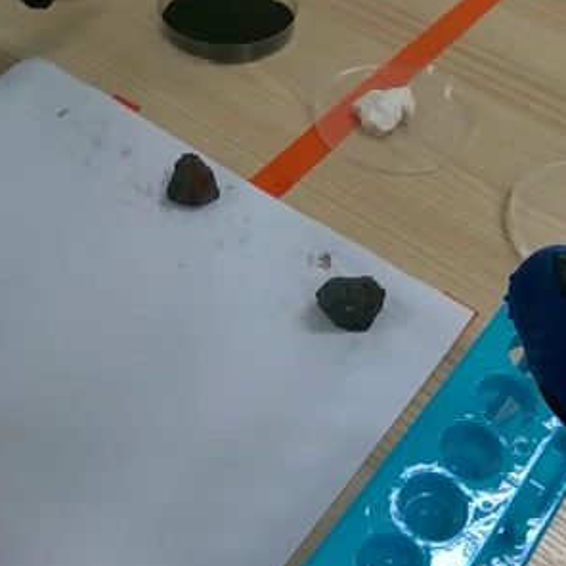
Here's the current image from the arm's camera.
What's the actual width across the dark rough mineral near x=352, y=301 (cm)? approximately 2.6 cm
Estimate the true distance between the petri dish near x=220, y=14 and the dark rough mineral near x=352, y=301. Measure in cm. approximately 24.0 cm
